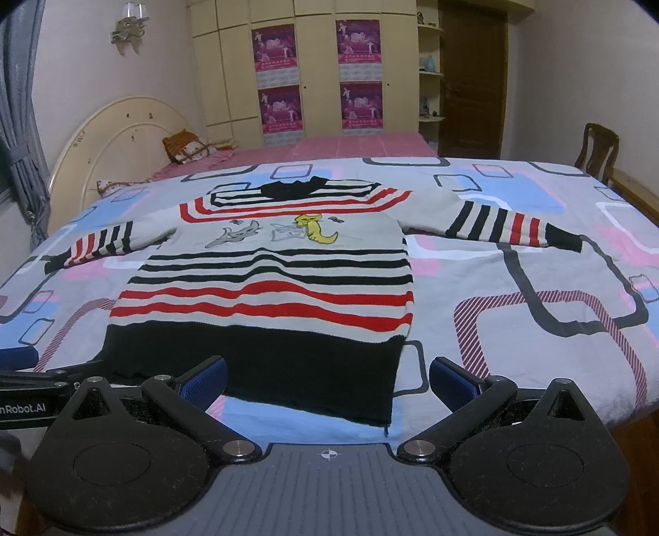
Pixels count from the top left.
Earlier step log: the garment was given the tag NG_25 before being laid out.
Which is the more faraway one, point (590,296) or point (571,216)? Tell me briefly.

Of the pair point (590,296) and point (571,216), the one farther out is point (571,216).

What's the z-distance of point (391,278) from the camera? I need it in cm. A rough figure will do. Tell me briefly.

From the viewpoint of this photo, point (391,278) is 37 centimeters away.

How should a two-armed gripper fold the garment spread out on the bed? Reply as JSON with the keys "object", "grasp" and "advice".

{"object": "long-sleeved sweater", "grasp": "pinch the fabric gently at the edges of the sleeves or hem", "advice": "fold the sleeves inward over the body first, then fold the body, moving slowly so the knit does not stretch or snag"}

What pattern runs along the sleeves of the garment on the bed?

Black, red and white stripes

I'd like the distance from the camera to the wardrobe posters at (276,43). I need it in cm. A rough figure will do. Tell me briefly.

The distance between the lens and the wardrobe posters at (276,43) is 206 centimeters.

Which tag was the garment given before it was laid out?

The garment was given the tag NG_25.

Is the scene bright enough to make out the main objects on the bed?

Yes, the room is evenly lit and the main objects on the bed are easy to make out.

